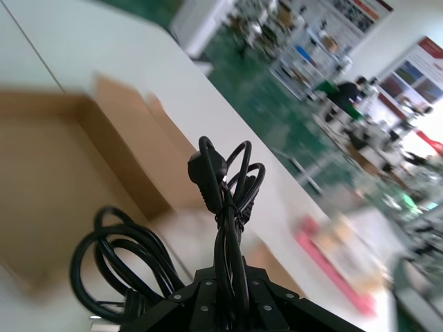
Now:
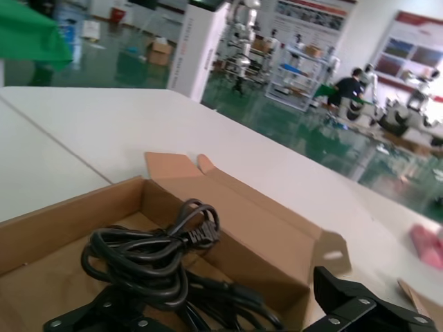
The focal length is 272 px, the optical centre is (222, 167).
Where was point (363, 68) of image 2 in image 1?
[369, 79]
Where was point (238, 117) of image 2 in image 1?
[236, 82]
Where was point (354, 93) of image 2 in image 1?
[350, 99]
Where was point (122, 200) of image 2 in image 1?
[64, 108]
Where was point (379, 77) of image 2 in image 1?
[380, 93]
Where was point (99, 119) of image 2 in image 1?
[77, 34]
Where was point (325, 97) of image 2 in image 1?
[324, 93]
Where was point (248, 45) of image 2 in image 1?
[265, 12]
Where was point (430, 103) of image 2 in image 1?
[410, 135]
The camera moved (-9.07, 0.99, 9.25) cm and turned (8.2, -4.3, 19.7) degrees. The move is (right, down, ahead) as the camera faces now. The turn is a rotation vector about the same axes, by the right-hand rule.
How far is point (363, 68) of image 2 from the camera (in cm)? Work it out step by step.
Match in image 1: (369, 79)
Lens distortion: small
Corrected for the turn = (369, 79) rotated by (-8.2, 4.3, -19.7) degrees = (356, 70)
Parallax in x = 356 - 363 = -7 px, too small to triangulate
Depth by eye: about 544.4 cm
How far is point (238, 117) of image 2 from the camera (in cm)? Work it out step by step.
Match in image 1: (236, 82)
Lens distortion: small
Corrected for the turn = (236, 82) rotated by (-8.2, 4.3, -19.7) degrees = (233, 119)
Parallax in x = 233 - 238 = -5 px, too small to triangulate
Depth by eye: about 391.5 cm
